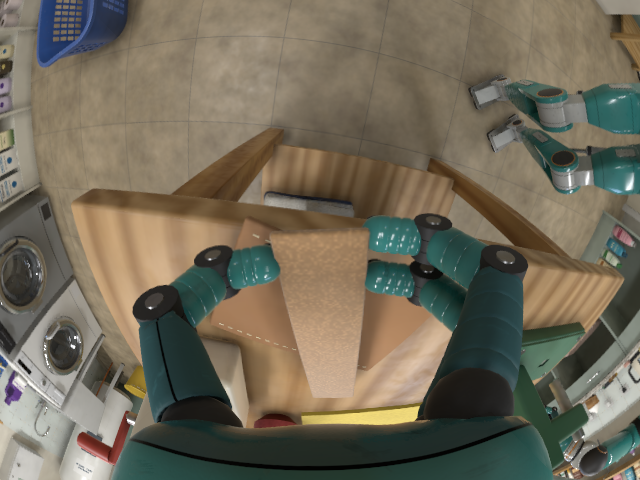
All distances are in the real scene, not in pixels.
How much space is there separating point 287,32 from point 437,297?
3.087 feet

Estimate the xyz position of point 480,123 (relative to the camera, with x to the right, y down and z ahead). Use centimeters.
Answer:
(65.2, -47.3, 81.1)

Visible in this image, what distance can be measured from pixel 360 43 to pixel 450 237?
0.909 m

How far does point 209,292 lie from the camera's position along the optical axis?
90 mm

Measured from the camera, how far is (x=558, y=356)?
0.789 feet

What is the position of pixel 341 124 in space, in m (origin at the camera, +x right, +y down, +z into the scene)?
(0.077, -0.413, 0.842)

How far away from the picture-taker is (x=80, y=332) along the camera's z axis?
47.57 inches

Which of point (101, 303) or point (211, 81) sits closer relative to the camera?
point (211, 81)

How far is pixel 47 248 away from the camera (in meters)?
0.931

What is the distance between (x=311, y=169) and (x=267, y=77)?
15.69 inches

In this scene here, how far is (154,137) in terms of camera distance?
83.0 cm

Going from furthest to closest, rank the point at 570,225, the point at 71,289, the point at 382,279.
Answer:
1. the point at 71,289
2. the point at 570,225
3. the point at 382,279

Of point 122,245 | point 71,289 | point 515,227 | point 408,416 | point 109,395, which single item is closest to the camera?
point 122,245

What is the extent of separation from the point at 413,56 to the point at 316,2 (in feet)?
1.290

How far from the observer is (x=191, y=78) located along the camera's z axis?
724 mm

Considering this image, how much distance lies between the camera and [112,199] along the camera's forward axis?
150 mm

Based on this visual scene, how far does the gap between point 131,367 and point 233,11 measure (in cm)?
296.0

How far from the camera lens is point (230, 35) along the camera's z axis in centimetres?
65.1

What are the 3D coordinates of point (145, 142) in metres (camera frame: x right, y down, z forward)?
(-0.734, -0.410, 0.836)

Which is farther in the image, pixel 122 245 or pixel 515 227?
pixel 515 227

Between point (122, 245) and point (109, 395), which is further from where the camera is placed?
point (109, 395)

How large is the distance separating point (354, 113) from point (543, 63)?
3.193ft

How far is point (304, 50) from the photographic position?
27.50 inches
